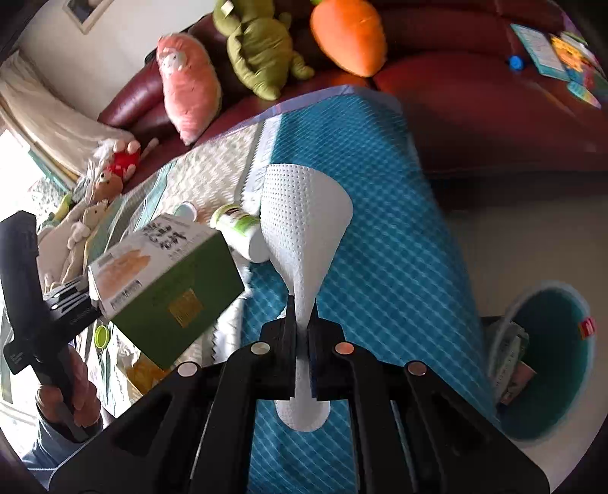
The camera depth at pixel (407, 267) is 21.9 centimeters.
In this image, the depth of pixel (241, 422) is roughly 4.4 centimeters.
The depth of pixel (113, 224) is 57.6 centimeters.
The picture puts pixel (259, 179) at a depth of 37.1 centimeters.
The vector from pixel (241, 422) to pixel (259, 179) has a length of 36.3 centimeters.
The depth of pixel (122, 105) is 86.0 centimeters.
